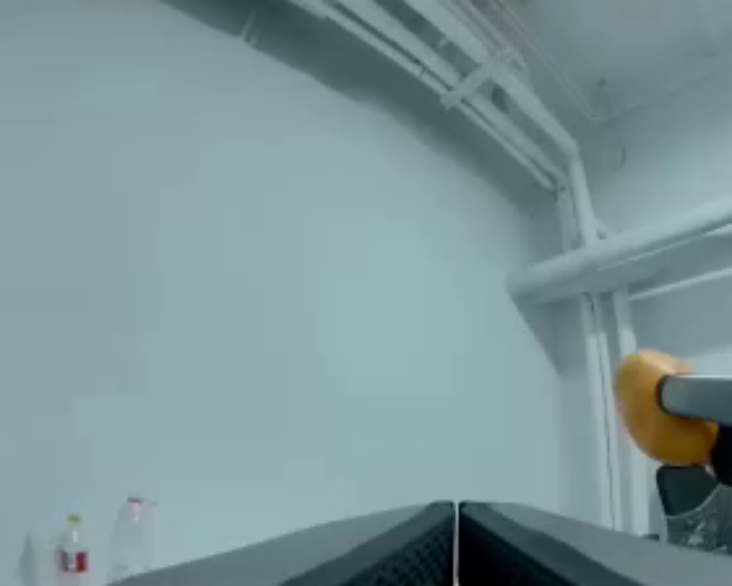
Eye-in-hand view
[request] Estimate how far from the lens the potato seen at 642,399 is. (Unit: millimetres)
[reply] ~239 mm
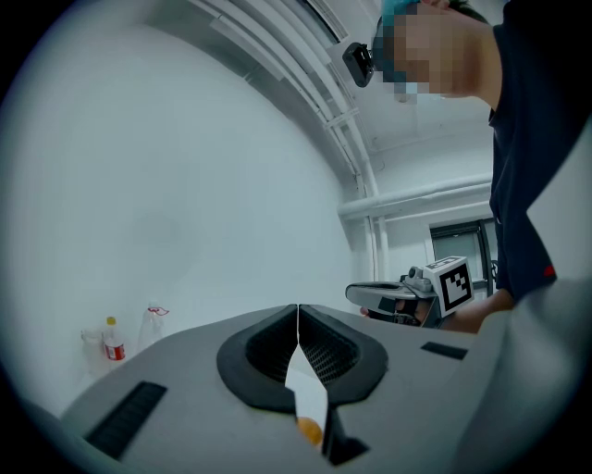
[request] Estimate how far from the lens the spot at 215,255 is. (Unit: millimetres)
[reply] ~556 mm
